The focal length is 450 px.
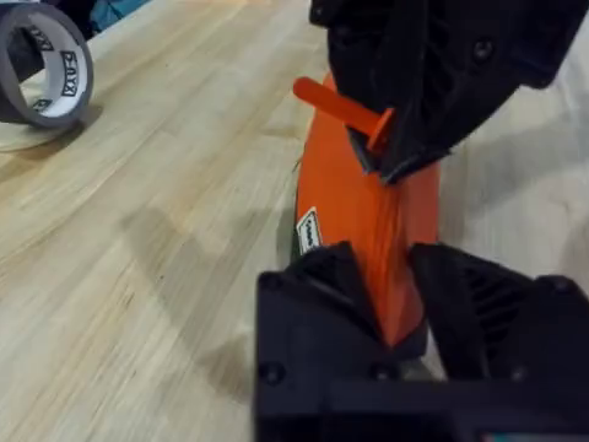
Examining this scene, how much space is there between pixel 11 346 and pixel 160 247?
0.10 metres

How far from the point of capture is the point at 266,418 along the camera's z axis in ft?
0.37

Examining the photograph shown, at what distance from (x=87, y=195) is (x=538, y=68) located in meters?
0.31

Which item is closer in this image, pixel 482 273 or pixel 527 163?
pixel 482 273

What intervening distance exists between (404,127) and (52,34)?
0.34 metres

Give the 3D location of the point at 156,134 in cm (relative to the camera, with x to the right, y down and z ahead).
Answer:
(-12.5, -7.8, 40.2)

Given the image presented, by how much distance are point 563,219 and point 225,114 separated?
0.981 ft

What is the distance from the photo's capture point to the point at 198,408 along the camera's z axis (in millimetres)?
225

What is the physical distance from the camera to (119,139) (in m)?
0.39

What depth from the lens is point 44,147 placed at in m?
0.38

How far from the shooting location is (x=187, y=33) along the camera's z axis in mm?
564

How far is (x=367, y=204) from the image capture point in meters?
0.20

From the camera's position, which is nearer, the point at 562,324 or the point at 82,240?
the point at 562,324

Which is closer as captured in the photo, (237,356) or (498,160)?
(237,356)

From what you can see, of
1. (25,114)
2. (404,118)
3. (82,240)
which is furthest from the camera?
(25,114)

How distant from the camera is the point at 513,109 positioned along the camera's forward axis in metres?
0.45

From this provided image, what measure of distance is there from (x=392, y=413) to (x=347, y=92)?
0.397ft

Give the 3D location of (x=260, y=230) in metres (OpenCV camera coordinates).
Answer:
(-0.024, 0.007, 0.318)

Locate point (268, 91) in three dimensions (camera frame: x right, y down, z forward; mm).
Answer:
(-28, -134, 463)

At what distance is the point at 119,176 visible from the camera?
14.04 inches

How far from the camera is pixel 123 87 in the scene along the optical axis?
461 millimetres

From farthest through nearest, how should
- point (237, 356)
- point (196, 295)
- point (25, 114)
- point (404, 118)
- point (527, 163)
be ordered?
point (527, 163) > point (25, 114) > point (196, 295) > point (237, 356) > point (404, 118)

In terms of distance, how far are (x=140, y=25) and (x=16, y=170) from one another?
1.011 ft
